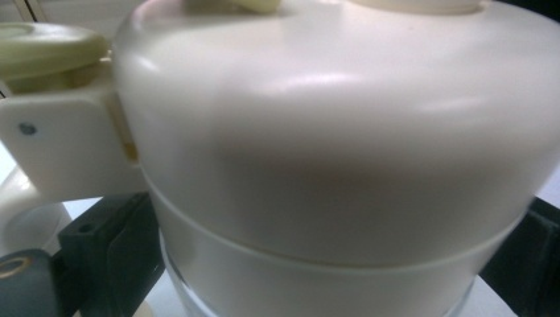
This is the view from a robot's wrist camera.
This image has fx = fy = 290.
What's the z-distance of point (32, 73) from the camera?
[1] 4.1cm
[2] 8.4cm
[1]
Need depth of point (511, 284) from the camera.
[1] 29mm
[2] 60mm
[2]
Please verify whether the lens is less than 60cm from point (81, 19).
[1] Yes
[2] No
[2]
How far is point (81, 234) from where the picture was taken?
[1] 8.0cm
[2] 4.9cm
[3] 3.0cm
[2]
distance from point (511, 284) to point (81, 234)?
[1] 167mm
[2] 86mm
[2]
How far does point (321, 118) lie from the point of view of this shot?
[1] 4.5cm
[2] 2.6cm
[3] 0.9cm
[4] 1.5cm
[2]
